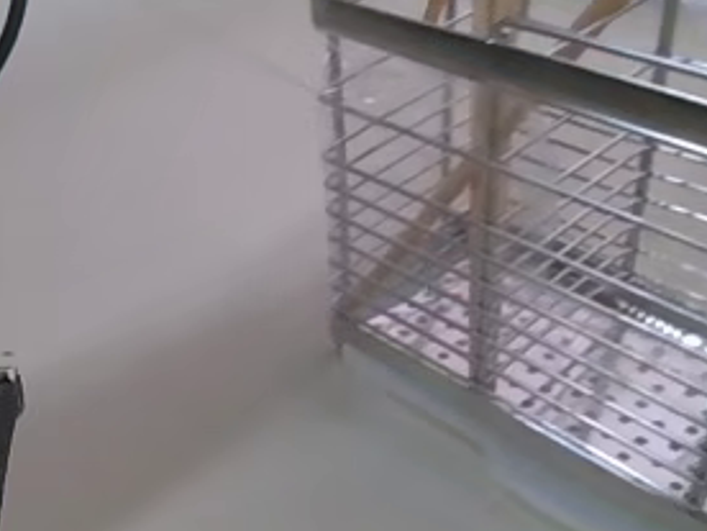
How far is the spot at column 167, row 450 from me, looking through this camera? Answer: Its depth is about 33.4 cm.
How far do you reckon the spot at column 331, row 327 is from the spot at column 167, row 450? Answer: Looks like 7.8 cm.
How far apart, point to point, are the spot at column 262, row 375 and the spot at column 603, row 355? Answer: 11.7 cm or so.
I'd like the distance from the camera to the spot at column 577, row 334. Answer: About 35.4 cm.
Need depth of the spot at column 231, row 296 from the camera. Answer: Estimated at 40.3 cm.
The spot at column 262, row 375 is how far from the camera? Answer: Somewhere near 36.5 cm.
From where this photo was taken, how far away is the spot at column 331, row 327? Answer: I'd say 37.4 cm.
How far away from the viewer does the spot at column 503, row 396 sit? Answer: I'd say 33.9 cm.
